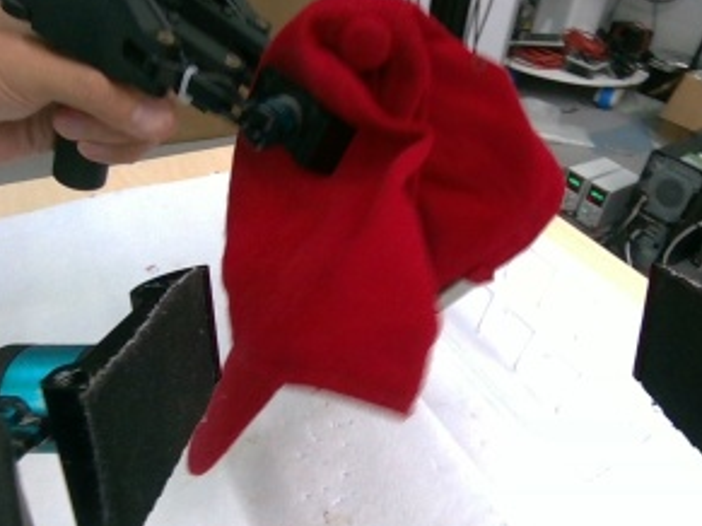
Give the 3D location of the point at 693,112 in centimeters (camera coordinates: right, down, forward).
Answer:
(155.0, -68.3, 230.8)

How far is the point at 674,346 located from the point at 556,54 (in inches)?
122.77

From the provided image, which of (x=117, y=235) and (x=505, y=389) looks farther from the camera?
(x=117, y=235)

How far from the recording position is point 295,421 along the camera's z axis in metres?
0.339

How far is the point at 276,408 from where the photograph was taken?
0.346 metres

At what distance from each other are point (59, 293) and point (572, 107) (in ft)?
9.262

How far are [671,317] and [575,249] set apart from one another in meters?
0.476

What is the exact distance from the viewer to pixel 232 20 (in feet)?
0.697

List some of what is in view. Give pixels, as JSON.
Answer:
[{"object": "cloth", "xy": [367, 211]}]

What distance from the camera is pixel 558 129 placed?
248.3 centimetres

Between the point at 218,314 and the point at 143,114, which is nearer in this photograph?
the point at 143,114

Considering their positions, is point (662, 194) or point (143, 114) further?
point (662, 194)

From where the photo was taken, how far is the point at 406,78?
0.164 m

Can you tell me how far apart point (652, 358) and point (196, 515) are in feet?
0.885

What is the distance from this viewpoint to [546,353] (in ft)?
1.319

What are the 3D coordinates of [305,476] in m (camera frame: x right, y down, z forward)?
(-0.027, 0.127, 0.310)

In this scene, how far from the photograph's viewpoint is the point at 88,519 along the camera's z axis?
2.64 inches

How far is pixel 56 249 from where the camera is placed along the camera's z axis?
0.458 meters
